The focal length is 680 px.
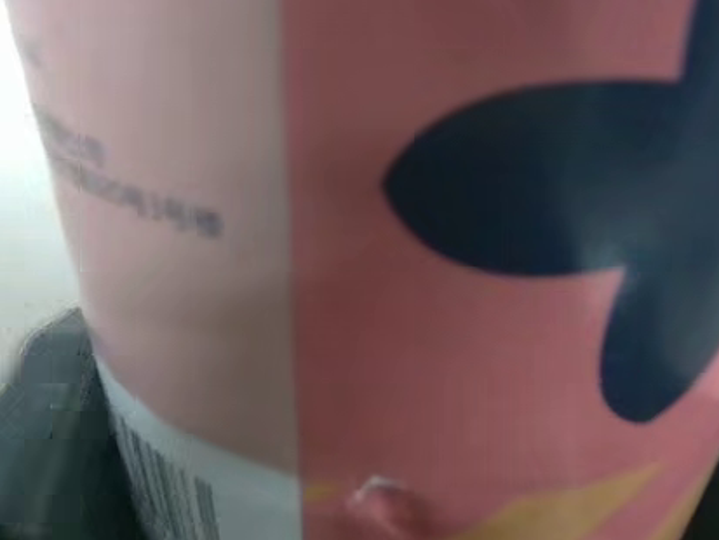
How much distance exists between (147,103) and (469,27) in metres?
0.02

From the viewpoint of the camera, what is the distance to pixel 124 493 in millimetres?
65

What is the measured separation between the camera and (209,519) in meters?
0.06

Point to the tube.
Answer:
[443,175]

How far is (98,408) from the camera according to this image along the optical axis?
6.3 cm

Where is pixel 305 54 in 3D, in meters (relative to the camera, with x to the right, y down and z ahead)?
(-0.003, -0.013, 0.041)

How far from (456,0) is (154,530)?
5.2cm

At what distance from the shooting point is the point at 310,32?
0.04 metres

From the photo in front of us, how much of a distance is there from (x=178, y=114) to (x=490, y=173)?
0.02 m

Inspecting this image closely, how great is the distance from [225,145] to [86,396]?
0.03 metres

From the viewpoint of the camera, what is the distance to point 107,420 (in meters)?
0.06

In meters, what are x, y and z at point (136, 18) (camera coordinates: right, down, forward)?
(-0.014, -0.016, 0.043)

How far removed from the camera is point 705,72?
4.4cm

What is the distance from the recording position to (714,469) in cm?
6.8

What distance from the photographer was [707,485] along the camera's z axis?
0.224 ft
